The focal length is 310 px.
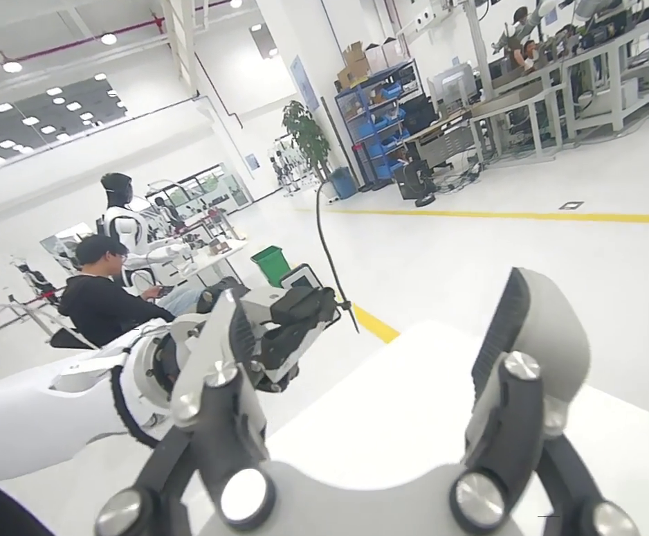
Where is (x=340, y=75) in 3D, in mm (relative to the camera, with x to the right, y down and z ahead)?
(278, -2764, 4543)

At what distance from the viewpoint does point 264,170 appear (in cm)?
650.8

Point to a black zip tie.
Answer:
[331, 263]

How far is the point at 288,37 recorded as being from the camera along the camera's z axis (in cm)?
446.5

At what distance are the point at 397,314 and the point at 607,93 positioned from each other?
3109 millimetres

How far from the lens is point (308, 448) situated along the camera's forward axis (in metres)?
0.487

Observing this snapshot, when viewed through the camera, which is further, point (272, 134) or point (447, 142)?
point (272, 134)

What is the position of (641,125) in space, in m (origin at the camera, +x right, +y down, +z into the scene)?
(3.020, -1.356, 2.606)

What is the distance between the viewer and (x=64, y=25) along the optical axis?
200.42 inches

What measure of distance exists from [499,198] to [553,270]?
4.511ft

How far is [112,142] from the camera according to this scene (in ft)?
18.813

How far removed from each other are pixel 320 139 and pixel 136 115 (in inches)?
125.99

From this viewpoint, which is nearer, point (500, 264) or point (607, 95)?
point (500, 264)

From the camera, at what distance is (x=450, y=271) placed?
204.6 cm

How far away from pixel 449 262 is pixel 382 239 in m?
1.043

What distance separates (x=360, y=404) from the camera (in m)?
0.516

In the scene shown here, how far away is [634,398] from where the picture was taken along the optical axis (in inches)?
34.20

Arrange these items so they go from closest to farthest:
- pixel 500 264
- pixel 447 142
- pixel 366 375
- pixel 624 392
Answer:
pixel 366 375, pixel 624 392, pixel 500 264, pixel 447 142
